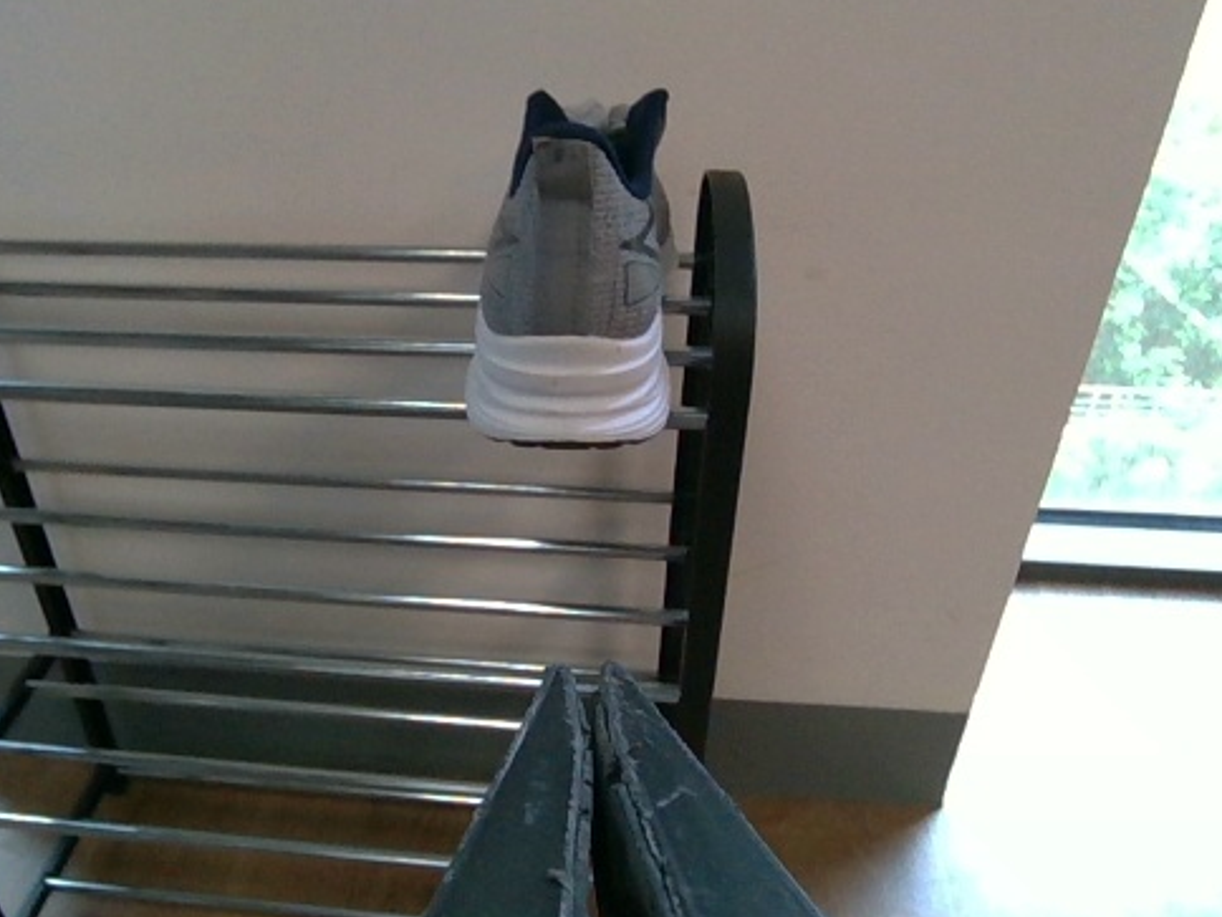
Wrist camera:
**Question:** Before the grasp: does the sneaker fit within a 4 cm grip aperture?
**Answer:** No.

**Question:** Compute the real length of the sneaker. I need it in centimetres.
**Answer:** Approx. 12 cm.

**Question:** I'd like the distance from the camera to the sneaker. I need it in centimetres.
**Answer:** Approx. 37 cm.

